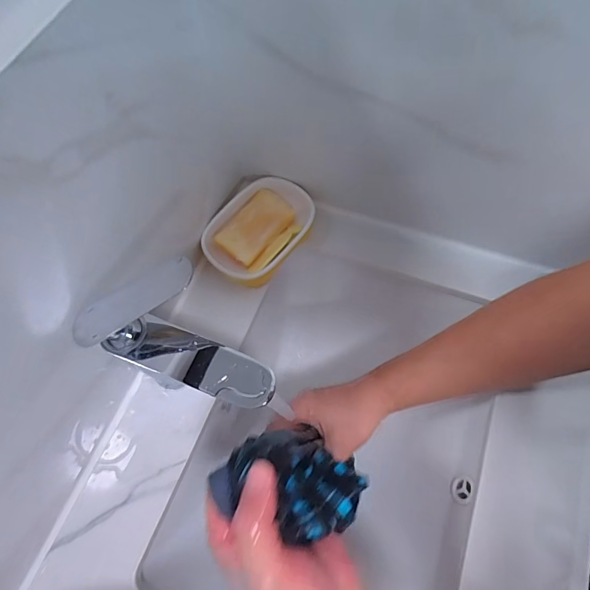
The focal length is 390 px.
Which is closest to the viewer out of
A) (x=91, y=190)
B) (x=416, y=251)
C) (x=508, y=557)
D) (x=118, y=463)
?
(x=91, y=190)

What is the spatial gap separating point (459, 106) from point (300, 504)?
1.085 feet

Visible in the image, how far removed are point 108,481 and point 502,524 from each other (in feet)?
1.29

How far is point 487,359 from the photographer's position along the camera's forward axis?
36.2 cm

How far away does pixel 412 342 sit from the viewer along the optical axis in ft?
1.79

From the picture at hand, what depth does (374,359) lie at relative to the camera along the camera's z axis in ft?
1.88

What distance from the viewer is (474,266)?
466mm

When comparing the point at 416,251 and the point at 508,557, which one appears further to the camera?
the point at 416,251

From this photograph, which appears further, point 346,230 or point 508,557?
point 346,230

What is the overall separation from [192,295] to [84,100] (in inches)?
10.30

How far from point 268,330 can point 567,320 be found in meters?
0.38

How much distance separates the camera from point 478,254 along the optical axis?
466mm

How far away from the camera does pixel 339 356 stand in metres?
0.59

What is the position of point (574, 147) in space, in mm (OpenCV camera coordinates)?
(233, -123, 328)

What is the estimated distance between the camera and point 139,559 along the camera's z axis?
1.233 ft

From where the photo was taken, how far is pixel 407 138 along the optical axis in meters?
0.38

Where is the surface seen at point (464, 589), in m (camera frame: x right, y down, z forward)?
(0.155, 0.269, 0.360)

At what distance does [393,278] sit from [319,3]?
0.992 ft

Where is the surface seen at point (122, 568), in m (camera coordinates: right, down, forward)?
(-0.163, 0.258, 0.371)

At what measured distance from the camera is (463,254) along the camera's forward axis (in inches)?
18.48

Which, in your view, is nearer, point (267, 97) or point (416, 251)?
point (267, 97)

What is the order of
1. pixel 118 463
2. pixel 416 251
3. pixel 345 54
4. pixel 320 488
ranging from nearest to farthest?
pixel 320 488
pixel 345 54
pixel 118 463
pixel 416 251

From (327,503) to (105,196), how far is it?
280 millimetres
